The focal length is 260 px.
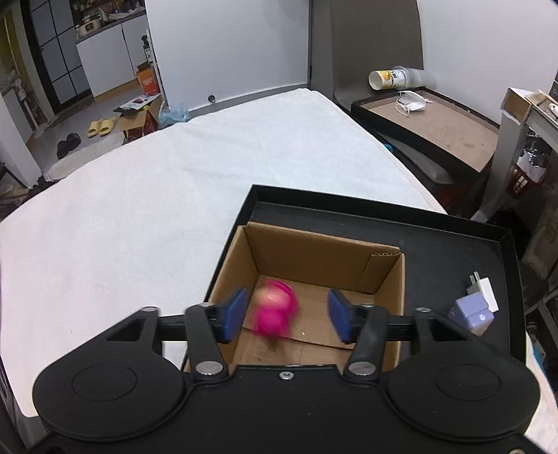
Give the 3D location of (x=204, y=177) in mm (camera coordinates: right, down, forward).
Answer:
(-148, -98, 445)

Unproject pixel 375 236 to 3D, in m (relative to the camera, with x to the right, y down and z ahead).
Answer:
(0.124, 0.007, 0.350)

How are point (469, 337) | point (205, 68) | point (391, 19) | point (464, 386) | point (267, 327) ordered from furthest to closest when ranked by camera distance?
point (205, 68)
point (391, 19)
point (267, 327)
point (469, 337)
point (464, 386)

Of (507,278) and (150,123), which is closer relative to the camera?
(507,278)

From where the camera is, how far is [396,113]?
24.43 inches

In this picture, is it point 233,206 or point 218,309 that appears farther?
point 233,206

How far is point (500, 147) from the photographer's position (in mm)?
317

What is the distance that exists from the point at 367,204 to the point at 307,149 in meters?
0.191

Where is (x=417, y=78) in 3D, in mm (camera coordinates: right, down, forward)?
(436, -513, 679)

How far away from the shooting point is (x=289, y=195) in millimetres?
374

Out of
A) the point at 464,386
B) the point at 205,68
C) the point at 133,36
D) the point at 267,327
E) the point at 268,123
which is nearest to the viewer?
the point at 464,386

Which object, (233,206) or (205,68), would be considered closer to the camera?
(233,206)

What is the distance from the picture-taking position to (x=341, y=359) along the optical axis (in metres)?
0.256

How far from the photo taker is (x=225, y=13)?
1.019 metres

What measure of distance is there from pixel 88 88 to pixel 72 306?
3162 millimetres

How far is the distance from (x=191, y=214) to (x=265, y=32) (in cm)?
139.5

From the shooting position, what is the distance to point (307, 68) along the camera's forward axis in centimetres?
148.3

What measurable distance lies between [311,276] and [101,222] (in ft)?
1.289

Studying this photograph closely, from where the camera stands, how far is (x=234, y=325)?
0.105 metres

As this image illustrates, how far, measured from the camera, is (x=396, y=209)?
0.342 meters

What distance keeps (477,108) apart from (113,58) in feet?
9.199

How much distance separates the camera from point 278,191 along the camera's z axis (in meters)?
0.373

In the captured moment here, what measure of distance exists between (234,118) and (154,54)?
104.5 centimetres
